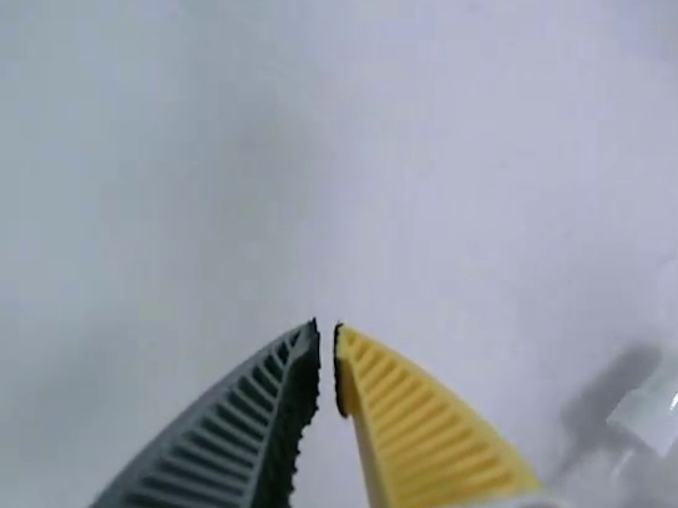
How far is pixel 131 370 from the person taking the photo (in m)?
0.259

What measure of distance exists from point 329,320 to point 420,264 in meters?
0.048

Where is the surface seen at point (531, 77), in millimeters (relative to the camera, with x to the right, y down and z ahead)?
(93, -85, 267)

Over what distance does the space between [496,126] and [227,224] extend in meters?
0.137

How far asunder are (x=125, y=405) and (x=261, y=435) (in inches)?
7.18

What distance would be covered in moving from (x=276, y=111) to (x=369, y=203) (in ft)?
0.226

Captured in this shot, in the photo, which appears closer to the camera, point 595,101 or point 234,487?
point 234,487

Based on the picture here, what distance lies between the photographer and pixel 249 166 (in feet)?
0.909

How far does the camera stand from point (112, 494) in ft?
0.273

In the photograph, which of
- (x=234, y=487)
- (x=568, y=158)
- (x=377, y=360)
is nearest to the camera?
(x=234, y=487)

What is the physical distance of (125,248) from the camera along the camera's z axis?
0.275 m

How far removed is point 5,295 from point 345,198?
0.170 m

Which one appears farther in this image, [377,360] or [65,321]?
[65,321]

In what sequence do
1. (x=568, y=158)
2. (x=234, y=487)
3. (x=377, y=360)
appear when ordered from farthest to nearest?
(x=568, y=158), (x=377, y=360), (x=234, y=487)

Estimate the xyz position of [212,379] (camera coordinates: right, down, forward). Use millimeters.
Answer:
(-56, 56, 253)

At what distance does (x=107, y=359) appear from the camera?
0.261m

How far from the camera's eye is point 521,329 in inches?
9.49

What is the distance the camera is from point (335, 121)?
27.7cm

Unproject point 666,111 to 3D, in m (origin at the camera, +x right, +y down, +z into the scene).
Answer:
(0.150, -0.065, 0.252)

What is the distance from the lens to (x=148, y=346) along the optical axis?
260 mm

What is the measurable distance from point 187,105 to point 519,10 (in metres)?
0.174

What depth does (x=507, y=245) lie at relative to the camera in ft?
0.821
